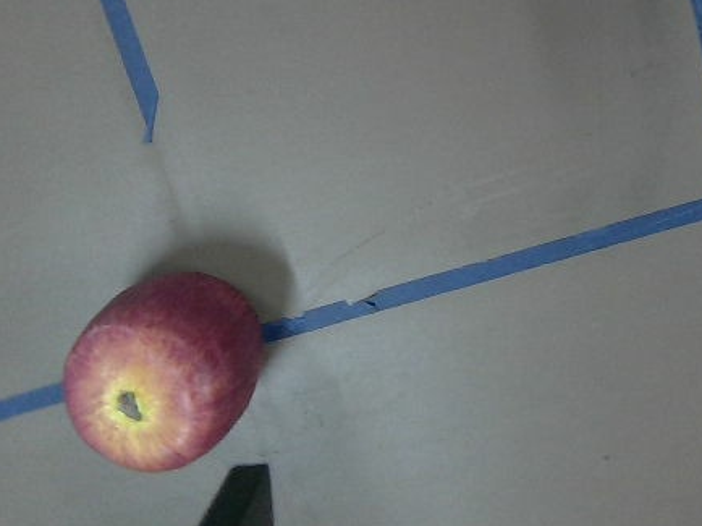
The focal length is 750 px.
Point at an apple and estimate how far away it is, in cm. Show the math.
Location: (162, 373)
Edges: (96, 317), (235, 421)
Span in the image = √((235 − 96)² + (421 − 317)²) = 174 px
Physical span ≈ 6.8 cm
Distance = focal length × physical span ÷ span in the image = 750 × 6.8 ÷ 174 = 29.3 cm
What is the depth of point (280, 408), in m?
0.360
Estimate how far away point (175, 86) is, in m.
0.326
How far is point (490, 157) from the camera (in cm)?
33.4
